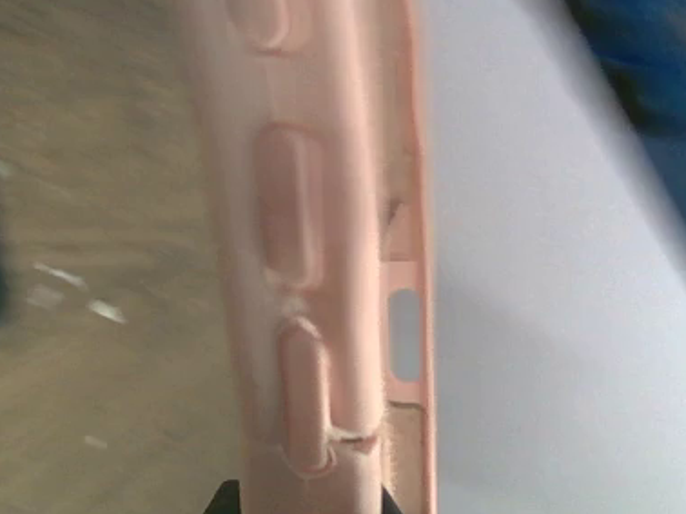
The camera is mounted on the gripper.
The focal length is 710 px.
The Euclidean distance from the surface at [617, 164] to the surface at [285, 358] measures 0.76 m.
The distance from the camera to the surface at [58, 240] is 0.35 m.
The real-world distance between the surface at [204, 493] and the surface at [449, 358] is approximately 0.41 m.
